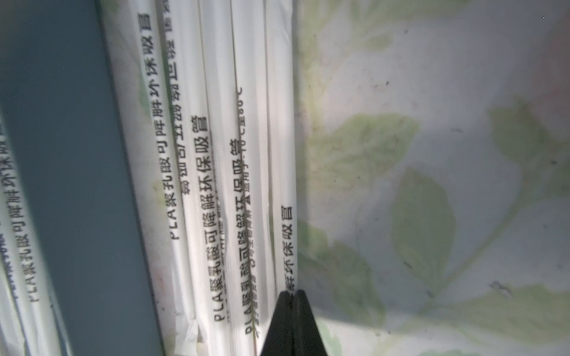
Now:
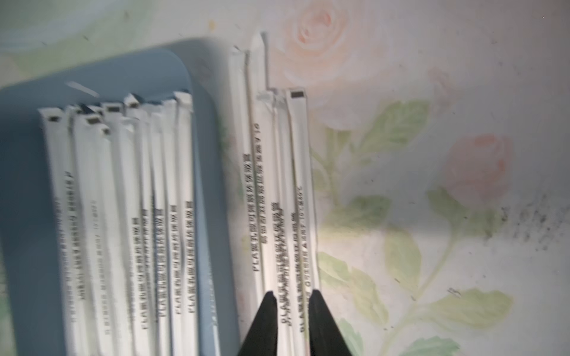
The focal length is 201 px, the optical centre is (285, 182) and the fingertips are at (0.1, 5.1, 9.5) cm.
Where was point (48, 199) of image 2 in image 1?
out of view
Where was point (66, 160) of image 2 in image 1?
out of view
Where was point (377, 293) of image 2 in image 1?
[372, 283]
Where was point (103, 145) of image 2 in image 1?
out of view
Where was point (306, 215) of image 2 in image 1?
[253, 145]
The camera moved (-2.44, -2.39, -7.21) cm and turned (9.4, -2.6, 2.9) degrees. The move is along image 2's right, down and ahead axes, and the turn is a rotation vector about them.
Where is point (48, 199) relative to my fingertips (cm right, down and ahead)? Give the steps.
In image 1: out of view, so can't triangulate
Estimated depth ≈ 18.9 cm
Right of the camera ≈ -22.4 cm
Down from the camera ≈ 1.5 cm
Offset = (right, down, depth) - fingertips = (-22.4, 1.5, 18.9) - (0.1, 5.1, 9.5) = (-22.5, -3.6, 9.4) cm
Is that point where the fingertips would close? no
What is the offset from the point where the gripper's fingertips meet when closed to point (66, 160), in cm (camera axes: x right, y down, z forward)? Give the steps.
In image 1: out of view, so can't triangulate
Estimated depth ≈ 18.8 cm
Right of the camera = (x - centre x) * depth / focal length = (66 - 285) * 18.8 / 201 = -20.5 cm
Down from the camera = (y - centre y) * depth / focal length = (160 - 182) * 18.8 / 201 = -2.1 cm
Offset = (right, down, depth) - fingertips = (-20.5, -2.1, 18.8) - (0.1, 5.1, 9.5) = (-20.6, -7.2, 9.3) cm
Is that point where the fingertips would close? no
